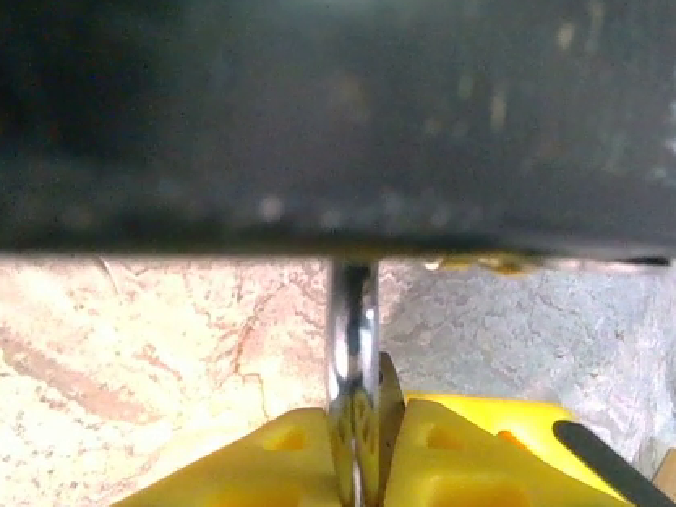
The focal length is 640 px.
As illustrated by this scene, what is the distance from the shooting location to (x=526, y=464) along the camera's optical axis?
7.4 cm

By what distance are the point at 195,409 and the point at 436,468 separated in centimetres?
6.8

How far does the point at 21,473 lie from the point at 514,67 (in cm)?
10.2

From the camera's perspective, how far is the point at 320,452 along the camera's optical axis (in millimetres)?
79

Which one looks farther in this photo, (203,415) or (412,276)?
(412,276)

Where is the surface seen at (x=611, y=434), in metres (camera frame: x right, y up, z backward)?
(0.123, -0.081, -0.288)

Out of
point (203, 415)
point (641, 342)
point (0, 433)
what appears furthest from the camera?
point (641, 342)

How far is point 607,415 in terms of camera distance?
0.914 ft

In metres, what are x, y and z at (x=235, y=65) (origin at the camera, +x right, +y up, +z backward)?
(-0.007, 0.013, -0.042)

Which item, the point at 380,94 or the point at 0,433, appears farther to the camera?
the point at 0,433

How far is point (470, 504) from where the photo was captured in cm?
7.2

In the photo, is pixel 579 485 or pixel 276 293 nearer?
pixel 579 485

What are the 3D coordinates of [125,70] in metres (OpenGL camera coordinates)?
(-0.013, 0.011, -0.039)

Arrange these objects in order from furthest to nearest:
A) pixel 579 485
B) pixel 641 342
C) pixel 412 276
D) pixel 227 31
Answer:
pixel 641 342 → pixel 412 276 → pixel 579 485 → pixel 227 31

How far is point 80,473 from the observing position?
11.6cm

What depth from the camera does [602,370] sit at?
0.262 metres

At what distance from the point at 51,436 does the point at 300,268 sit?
0.184 ft

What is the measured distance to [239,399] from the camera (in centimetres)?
13.6

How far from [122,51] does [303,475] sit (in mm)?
52

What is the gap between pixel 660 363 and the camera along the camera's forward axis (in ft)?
1.011

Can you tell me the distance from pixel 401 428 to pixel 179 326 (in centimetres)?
5.3

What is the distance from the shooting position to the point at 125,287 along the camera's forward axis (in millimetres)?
111

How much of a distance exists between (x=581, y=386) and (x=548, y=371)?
0.033m
